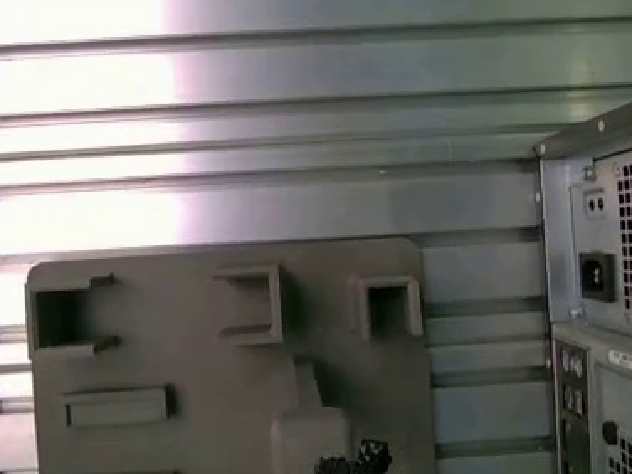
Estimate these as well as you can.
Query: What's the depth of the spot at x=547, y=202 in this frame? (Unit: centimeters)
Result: about 37.2 centimeters
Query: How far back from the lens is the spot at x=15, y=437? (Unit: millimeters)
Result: about 369 millimeters
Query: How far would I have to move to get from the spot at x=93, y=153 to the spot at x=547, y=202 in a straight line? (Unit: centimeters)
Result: about 25.7 centimeters
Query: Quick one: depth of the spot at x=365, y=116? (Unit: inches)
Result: about 14.9 inches
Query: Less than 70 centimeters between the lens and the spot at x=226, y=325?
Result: yes
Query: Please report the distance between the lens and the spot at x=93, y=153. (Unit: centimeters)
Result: about 37.4 centimeters
